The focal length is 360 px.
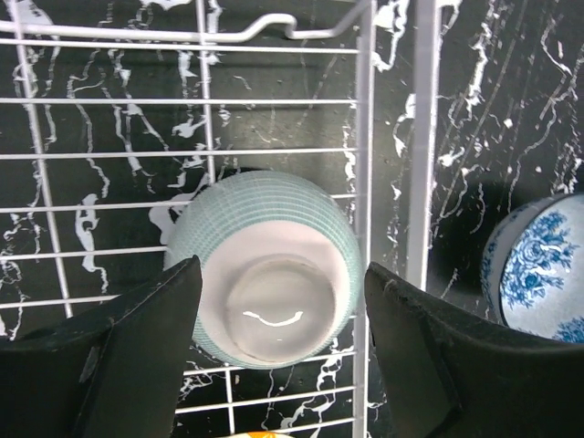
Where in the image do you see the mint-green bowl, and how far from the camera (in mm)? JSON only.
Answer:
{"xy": [274, 275], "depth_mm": 151}

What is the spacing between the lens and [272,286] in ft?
0.499

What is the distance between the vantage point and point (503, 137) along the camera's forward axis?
0.888 ft

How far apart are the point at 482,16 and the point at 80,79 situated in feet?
0.885

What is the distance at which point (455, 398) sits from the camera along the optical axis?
0.068m

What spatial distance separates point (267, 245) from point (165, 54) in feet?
0.471

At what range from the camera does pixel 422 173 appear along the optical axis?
0.150 m

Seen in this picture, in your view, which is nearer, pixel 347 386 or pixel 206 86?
pixel 206 86

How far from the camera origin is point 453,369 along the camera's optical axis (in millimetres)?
69

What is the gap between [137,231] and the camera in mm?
237

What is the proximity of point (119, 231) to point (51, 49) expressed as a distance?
114mm

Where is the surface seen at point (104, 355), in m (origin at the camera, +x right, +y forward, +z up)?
(-0.036, 0.071, -0.027)

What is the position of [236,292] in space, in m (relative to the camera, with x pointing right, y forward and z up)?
(-0.020, 0.150, -0.030)

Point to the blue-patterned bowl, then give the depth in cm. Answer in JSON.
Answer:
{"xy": [543, 265], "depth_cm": 28.7}

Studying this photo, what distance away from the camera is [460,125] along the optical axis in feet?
0.861

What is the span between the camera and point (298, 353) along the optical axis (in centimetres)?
16.1

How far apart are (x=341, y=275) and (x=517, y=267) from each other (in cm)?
19.8

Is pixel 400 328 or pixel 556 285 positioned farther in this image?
pixel 556 285

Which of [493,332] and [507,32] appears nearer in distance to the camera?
[493,332]
